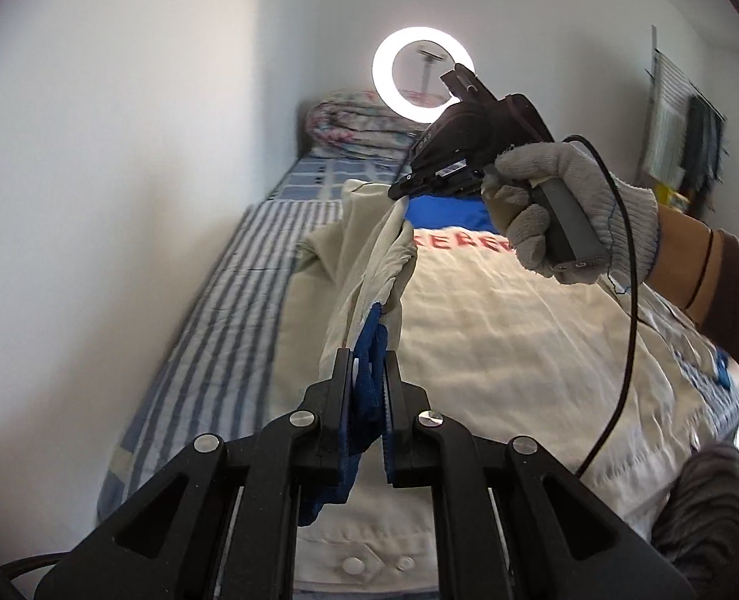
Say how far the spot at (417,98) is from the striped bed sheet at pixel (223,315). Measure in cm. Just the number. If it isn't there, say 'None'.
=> 71.7
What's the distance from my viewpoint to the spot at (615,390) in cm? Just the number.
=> 25.7
